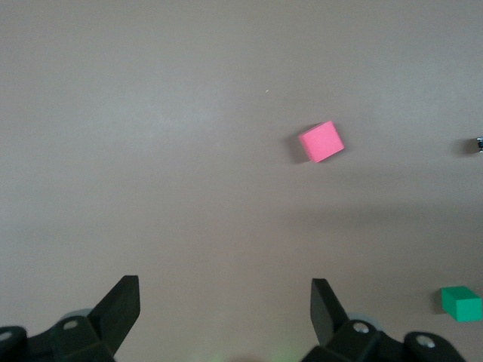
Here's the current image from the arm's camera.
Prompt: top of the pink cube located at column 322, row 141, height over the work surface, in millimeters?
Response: approx. 60 millimeters

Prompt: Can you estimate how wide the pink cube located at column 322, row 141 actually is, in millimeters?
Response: approx. 65 millimeters

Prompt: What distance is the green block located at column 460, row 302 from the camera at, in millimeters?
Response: approx. 595 millimeters

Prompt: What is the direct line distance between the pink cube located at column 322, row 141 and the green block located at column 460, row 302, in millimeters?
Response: approx. 442 millimeters

